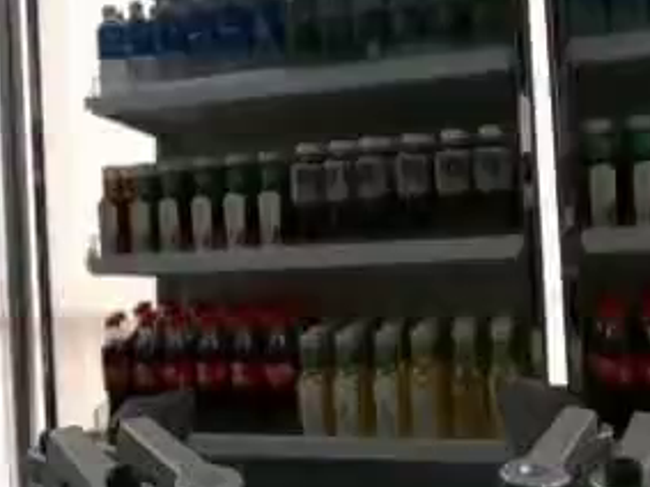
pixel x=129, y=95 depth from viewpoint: 1.62 meters
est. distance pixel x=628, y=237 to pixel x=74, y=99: 1.70 meters
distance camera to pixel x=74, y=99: 2.32 meters
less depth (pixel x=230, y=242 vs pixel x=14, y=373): pixel x=230, y=242
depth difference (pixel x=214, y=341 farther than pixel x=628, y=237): 0.24 meters
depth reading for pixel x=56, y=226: 2.34 meters
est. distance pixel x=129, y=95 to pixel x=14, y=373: 1.16 meters
